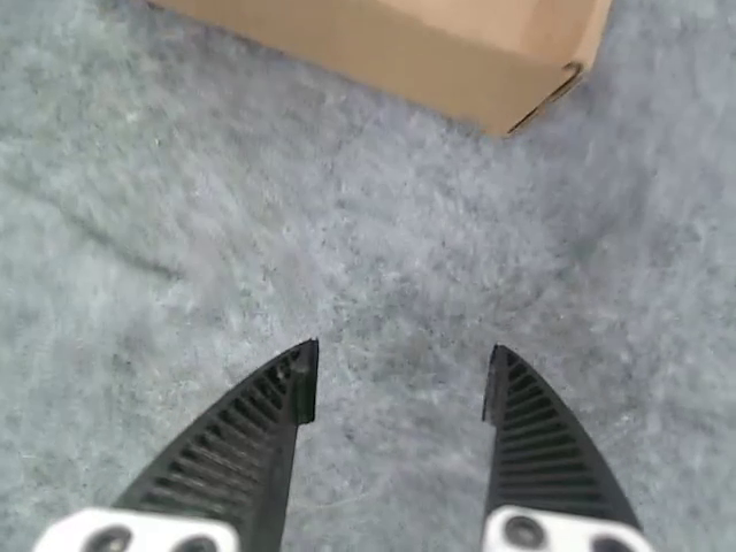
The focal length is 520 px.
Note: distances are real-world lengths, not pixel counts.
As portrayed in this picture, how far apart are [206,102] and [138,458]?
11.7cm

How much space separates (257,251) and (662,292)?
0.144 metres

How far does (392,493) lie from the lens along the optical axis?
17.2 centimetres

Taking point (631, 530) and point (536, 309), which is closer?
point (631, 530)

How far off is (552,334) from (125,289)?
0.470ft

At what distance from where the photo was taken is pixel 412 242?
0.178m

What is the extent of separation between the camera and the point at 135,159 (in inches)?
6.68

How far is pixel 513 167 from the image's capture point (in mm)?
184

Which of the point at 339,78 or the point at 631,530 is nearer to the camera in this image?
the point at 631,530

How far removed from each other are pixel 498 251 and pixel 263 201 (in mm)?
82

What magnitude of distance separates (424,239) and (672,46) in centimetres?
12.0

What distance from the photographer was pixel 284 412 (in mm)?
102

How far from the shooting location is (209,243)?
17.0 centimetres

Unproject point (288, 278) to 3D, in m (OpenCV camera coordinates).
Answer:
(-0.030, 0.001, 0.173)

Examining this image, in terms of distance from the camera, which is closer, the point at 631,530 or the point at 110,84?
the point at 631,530

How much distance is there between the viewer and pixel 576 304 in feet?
0.599

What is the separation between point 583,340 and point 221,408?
131 mm

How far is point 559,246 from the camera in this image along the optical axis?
0.601 ft

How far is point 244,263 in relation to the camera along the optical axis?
0.562ft

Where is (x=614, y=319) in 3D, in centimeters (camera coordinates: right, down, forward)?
(8.3, 1.5, 18.4)

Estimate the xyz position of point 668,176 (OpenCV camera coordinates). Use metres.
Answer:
(0.106, -0.037, 0.190)
